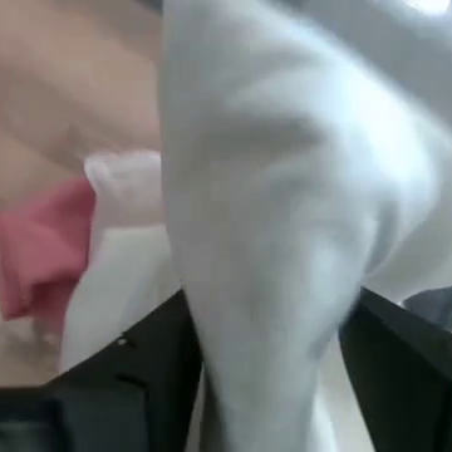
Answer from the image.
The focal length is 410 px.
For pointing at the white cloth near (305, 250), the required shift in the wrist image is up.
The white cloth near (305, 250) is at a depth of eight centimetres.
Lining my fingers up with the pink cloth near (34, 258) takes a sideways move of nine centimetres left.
